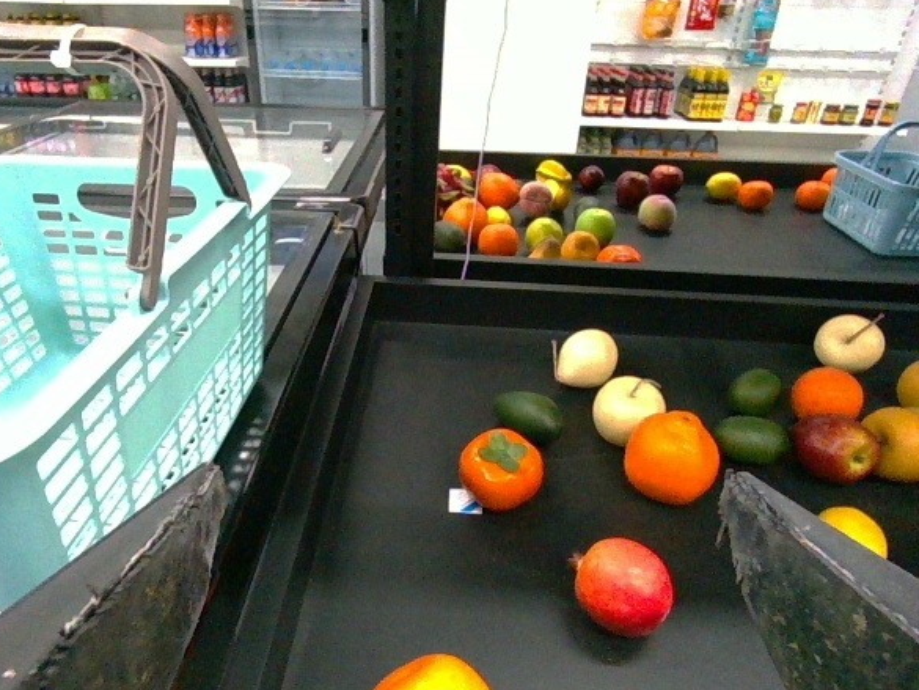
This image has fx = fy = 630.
The planar move that aligns the end effector with the handle at (x=170, y=84) is 0.128 metres left and 0.033 metres up.
The TCP must translate sideways to align with the turquoise basket at (x=68, y=401), by 0.149 metres left.
The gripper's remaining advance to be level with the handle at (x=170, y=84) is 0.253 metres.
